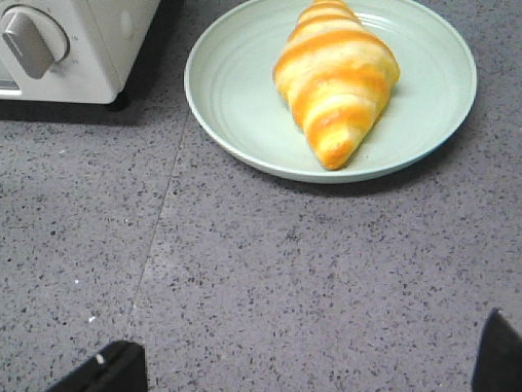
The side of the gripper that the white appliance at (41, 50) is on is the left.
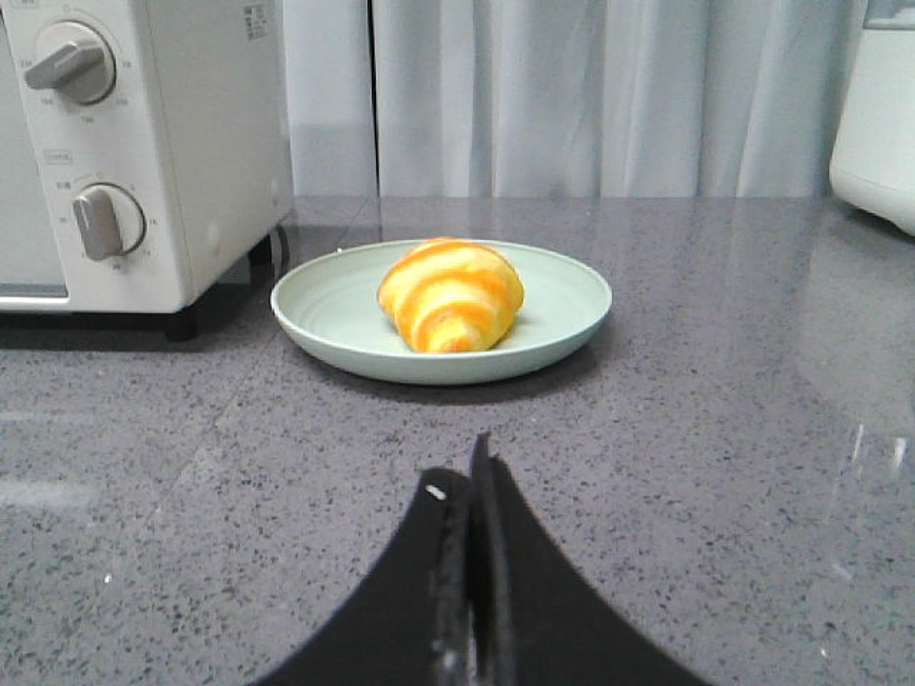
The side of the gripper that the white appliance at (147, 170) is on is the left.
